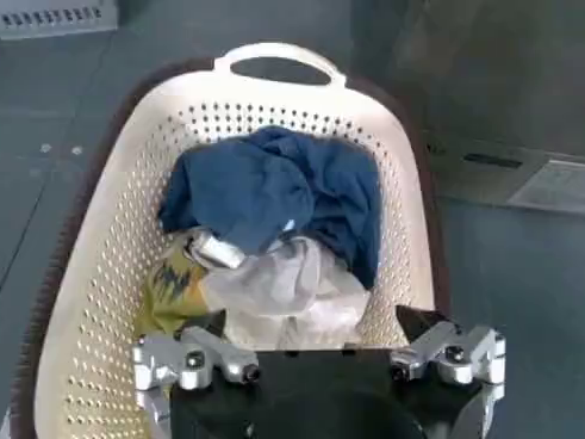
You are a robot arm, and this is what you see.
[request] I'm trying to figure out if the surface at column 342, row 294 or the laundry basket at column 94, row 298 is closer to the camera. Which? Format: JSON
[reply] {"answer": "laundry basket at column 94, row 298"}
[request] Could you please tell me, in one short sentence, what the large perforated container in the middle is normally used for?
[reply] It is normally used for holding and carrying laundry.
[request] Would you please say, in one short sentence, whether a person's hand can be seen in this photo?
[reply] No, there is no person's hand in view.
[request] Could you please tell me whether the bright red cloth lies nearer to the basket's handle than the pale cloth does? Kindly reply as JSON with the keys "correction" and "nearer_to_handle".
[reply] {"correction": "There is no bright red cloth; the cloth nearer the handle is dark blue.", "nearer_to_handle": "dark blue cloth"}
